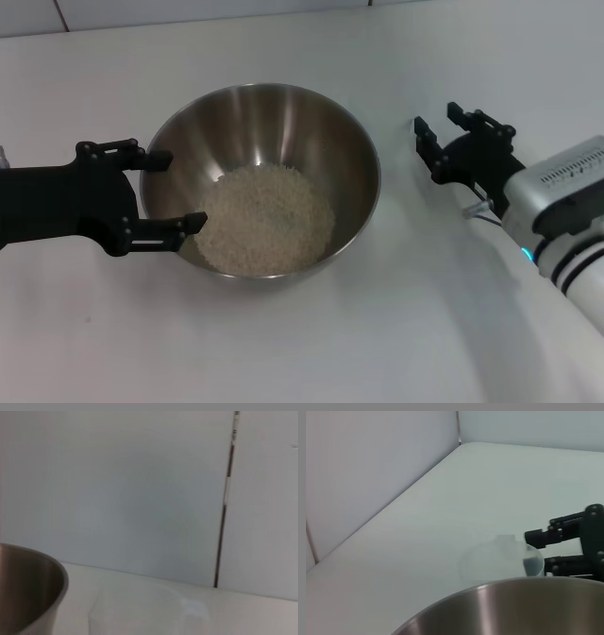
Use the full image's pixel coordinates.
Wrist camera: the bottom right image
farther-by point (444, 550) vs point (575, 586): 0.220 m
point (337, 451) depth from viewpoint: 0.578 m
point (603, 571) vs point (470, 543) closest: Point (603, 571)
straight-line distance point (575, 586) to point (444, 550): 0.242 m
point (471, 533) observed depth: 0.597 m
distance from camera to point (487, 581): 0.511 m
